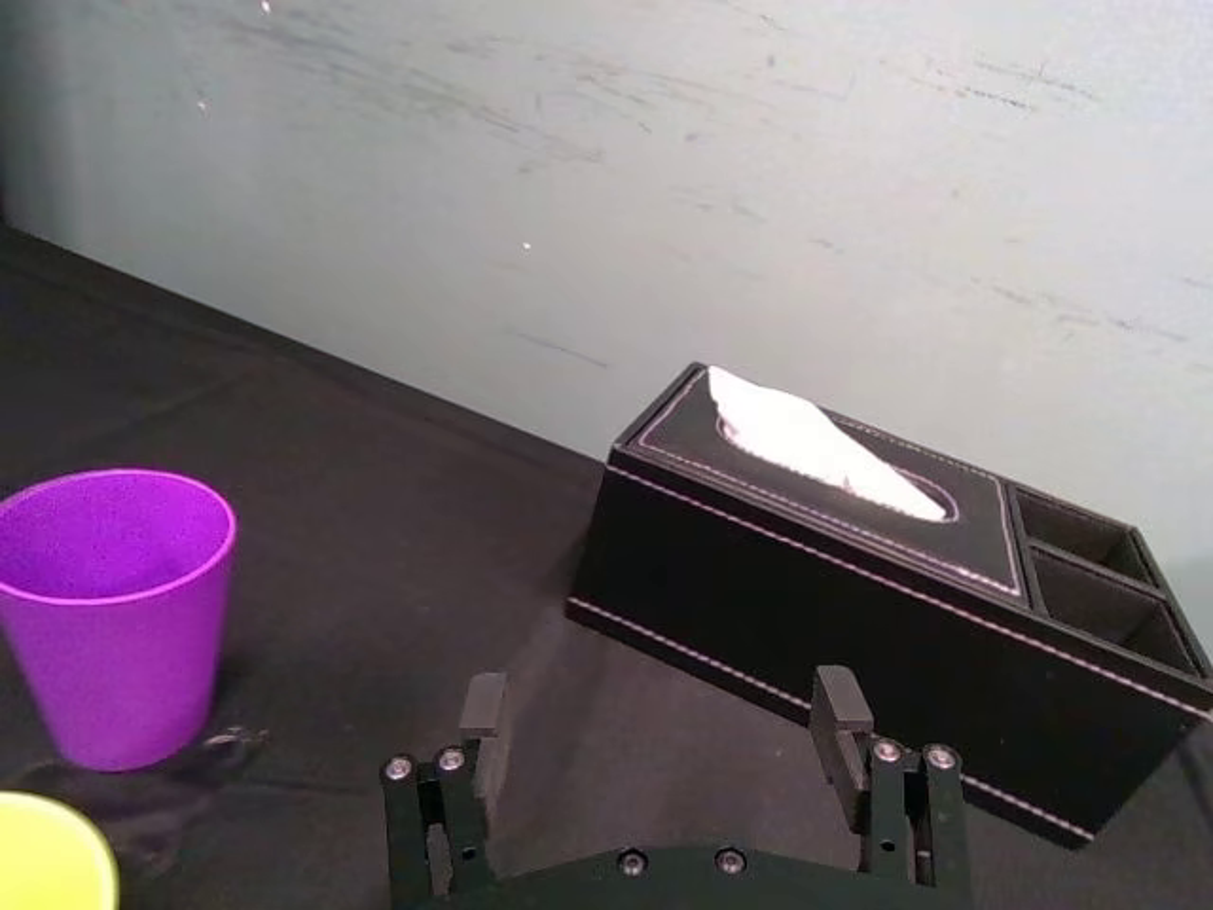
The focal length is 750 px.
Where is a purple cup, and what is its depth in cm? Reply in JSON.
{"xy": [110, 617], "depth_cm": 19.9}
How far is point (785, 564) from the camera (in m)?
0.298
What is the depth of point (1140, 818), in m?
0.331
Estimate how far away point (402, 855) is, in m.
0.140
